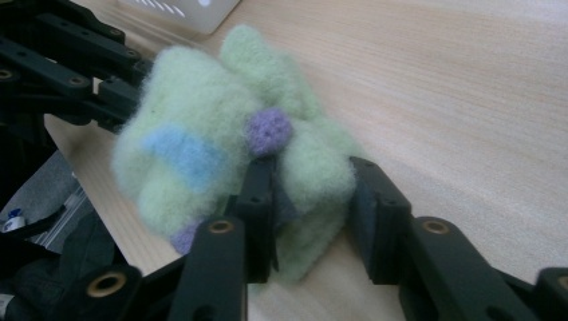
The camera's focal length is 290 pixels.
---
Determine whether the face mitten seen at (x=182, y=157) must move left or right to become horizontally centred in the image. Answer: Right
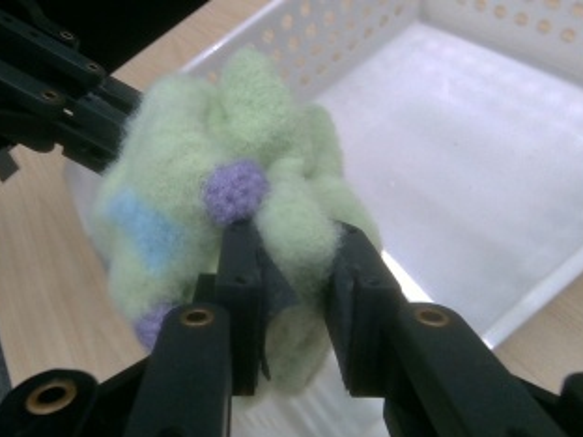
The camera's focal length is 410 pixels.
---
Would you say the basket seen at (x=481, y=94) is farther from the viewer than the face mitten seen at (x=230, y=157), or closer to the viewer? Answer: Farther
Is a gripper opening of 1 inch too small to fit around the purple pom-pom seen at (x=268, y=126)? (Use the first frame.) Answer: No
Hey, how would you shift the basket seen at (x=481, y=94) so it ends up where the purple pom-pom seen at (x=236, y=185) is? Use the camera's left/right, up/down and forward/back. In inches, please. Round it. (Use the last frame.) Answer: Left: 6 inches, then down: 3 inches, then back: 7 inches
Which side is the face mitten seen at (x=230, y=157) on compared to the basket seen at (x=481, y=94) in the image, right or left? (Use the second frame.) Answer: Left
